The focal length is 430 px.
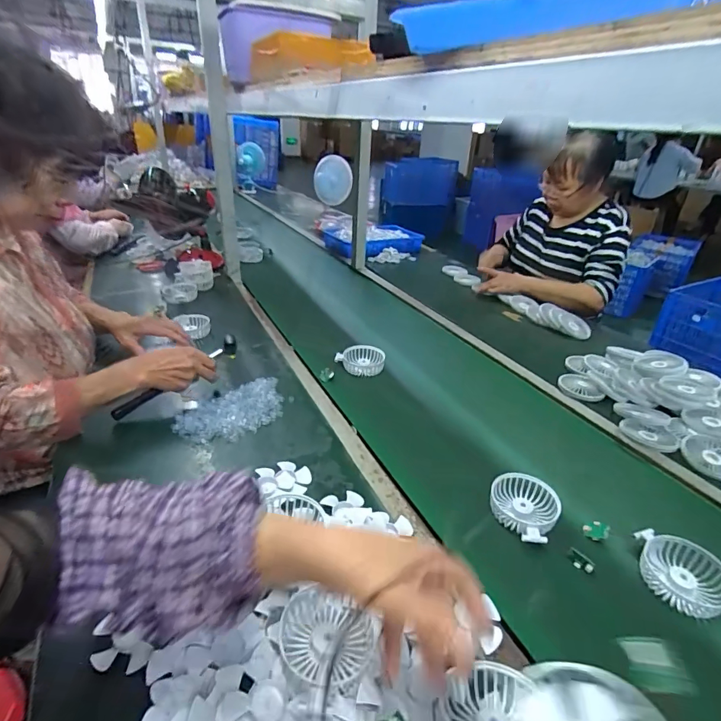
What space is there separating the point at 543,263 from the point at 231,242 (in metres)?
1.22

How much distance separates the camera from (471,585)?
1.054 feet

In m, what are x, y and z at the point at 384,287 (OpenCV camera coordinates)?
(0.081, -0.248, 1.444)

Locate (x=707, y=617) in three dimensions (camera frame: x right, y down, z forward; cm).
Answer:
(38.3, 28.3, 46.9)

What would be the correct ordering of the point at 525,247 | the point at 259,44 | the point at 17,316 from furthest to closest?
1. the point at 525,247
2. the point at 259,44
3. the point at 17,316

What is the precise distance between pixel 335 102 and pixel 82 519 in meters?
0.55

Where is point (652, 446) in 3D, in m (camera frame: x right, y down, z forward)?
(0.498, 0.146, 0.725)

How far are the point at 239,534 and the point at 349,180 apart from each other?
2.29 meters

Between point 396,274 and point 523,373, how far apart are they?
0.84m

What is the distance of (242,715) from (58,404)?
1.681 ft

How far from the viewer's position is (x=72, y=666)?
1.379 feet

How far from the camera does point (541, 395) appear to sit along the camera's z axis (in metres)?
0.89

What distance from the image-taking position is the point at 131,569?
0.30m

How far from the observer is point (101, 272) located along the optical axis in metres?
1.52

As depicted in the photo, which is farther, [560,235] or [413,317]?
[560,235]

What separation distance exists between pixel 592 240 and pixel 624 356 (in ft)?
1.83

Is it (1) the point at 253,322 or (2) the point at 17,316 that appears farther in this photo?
(1) the point at 253,322

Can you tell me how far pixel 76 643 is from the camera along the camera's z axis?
0.43 meters

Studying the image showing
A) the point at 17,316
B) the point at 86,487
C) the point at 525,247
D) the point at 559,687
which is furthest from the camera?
the point at 525,247

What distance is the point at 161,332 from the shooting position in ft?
2.94

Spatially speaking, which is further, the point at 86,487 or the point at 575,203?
the point at 575,203

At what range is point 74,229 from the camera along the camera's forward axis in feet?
5.24

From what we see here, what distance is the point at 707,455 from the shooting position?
2.327ft
